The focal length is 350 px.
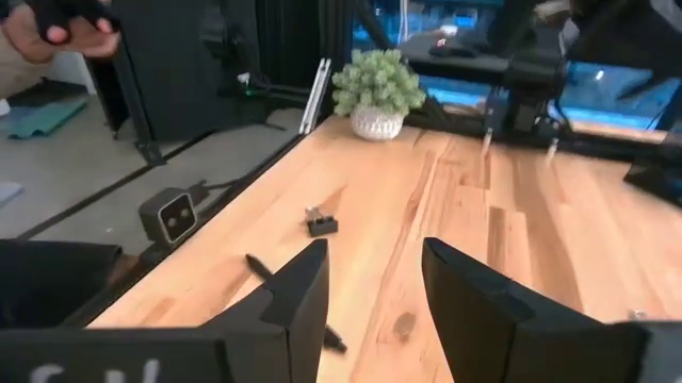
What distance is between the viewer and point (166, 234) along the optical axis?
34.9 cm

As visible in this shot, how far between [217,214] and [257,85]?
17.56 inches

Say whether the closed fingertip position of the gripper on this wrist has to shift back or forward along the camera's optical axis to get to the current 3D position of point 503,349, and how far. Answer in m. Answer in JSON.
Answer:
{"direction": "back", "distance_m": 0.048}

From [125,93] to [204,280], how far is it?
225.3 cm

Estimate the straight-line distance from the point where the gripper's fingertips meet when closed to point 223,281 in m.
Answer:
0.267

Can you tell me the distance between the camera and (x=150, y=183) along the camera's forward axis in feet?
6.718

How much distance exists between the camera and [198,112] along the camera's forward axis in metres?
2.454

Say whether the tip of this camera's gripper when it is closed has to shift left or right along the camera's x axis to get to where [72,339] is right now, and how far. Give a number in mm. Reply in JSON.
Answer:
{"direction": "left", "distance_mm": 38}

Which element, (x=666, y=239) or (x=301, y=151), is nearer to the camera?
(x=666, y=239)

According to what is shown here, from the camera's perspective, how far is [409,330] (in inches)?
11.55

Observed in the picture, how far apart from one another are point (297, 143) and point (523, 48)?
0.395 metres

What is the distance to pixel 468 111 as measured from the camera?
714 mm

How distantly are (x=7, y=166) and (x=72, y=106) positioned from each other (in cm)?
97.3

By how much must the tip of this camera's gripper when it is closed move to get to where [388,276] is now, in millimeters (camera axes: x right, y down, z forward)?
(31, 66, 235)

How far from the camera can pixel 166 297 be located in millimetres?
313

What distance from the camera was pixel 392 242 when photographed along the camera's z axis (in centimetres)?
38.8

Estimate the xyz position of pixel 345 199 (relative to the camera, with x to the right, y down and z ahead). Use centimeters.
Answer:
(-0.1, 1.1, 45.7)

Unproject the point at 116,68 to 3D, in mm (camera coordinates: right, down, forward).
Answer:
(-1362, -726, 2029)

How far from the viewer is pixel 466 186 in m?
0.491

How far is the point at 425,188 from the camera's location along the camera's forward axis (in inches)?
19.01

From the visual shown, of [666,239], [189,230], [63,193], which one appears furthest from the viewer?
[63,193]

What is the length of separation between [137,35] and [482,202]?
2.253 m

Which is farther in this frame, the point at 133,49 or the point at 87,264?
the point at 133,49

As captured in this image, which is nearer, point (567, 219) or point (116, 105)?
point (567, 219)

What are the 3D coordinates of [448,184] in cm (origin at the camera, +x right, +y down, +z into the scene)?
(14.5, -0.9, 49.6)

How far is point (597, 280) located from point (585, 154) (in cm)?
32.0

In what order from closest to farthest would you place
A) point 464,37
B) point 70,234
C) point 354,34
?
point 354,34
point 464,37
point 70,234
